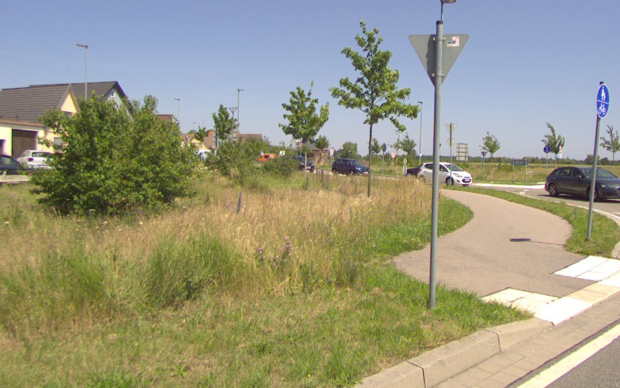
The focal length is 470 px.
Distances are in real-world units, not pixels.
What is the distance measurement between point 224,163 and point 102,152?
46.5 ft

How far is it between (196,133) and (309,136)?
35.4 m

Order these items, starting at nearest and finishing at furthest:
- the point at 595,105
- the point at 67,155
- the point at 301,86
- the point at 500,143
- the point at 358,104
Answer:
the point at 595,105
the point at 67,155
the point at 358,104
the point at 301,86
the point at 500,143

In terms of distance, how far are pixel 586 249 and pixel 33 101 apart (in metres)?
54.4

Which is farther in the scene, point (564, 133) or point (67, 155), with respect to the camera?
point (564, 133)

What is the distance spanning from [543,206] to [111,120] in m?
13.8

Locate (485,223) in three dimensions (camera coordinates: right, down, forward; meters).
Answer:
(4.42, 0.71, 11.84)

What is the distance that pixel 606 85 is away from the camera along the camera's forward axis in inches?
340

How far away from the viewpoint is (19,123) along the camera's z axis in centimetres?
4292

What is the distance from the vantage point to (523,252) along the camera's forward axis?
8036 mm

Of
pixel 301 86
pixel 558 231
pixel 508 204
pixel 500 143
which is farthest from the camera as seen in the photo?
pixel 500 143

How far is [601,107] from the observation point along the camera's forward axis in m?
8.56

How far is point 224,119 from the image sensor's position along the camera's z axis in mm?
42381

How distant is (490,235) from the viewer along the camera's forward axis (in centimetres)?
995

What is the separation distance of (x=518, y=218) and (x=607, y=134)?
167 feet

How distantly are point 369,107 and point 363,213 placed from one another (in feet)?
24.5

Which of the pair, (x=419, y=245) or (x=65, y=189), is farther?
(x=65, y=189)

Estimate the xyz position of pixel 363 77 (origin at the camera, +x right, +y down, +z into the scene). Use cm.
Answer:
(191, -400, 1661)

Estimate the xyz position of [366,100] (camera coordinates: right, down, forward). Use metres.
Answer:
(1.95, -3.07, 15.97)

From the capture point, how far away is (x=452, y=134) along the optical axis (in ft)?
94.1

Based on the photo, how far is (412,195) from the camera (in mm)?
14814

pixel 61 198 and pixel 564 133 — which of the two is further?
pixel 564 133

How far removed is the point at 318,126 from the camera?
2923 cm
